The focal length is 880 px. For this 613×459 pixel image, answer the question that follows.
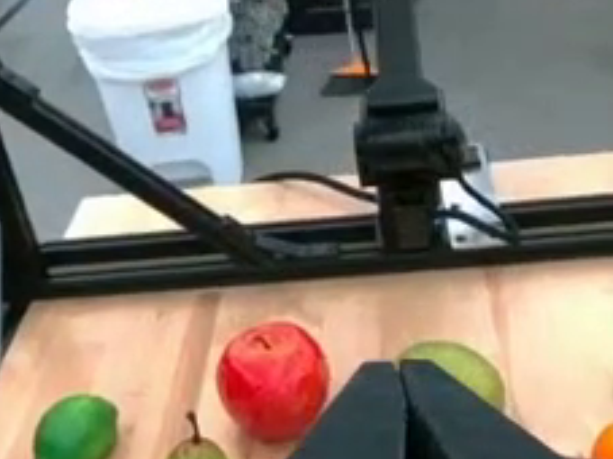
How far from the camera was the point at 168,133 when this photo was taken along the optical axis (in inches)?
96.05

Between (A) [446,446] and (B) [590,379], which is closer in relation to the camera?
(A) [446,446]

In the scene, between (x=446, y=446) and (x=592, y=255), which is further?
(x=592, y=255)

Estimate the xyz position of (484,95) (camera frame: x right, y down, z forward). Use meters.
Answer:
(0.599, -0.448, 2.934)

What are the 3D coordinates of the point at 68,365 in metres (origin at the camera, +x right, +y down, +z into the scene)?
(-0.198, 0.114, 0.723)

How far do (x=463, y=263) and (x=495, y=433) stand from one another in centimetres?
69.9

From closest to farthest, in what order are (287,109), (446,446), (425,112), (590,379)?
(446,446) < (590,379) < (425,112) < (287,109)

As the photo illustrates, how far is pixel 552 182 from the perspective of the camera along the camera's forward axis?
0.850 m

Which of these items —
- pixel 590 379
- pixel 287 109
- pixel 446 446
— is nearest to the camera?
pixel 446 446

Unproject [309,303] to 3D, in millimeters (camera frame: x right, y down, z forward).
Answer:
(2, 64, 753)

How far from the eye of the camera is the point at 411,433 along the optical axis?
8.6cm

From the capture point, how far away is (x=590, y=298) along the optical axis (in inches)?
28.06

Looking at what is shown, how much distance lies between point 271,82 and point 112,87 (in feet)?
2.038

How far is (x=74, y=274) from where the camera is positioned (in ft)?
2.666

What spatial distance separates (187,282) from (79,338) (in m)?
0.107

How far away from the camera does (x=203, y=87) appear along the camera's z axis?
95.28 inches

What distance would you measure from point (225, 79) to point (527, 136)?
3.051ft

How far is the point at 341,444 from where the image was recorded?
79 millimetres

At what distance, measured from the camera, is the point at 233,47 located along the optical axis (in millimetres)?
2921

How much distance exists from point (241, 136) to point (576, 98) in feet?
3.604

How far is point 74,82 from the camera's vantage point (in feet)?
11.007

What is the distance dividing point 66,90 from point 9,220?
8.686 feet

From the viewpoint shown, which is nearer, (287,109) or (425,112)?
(425,112)
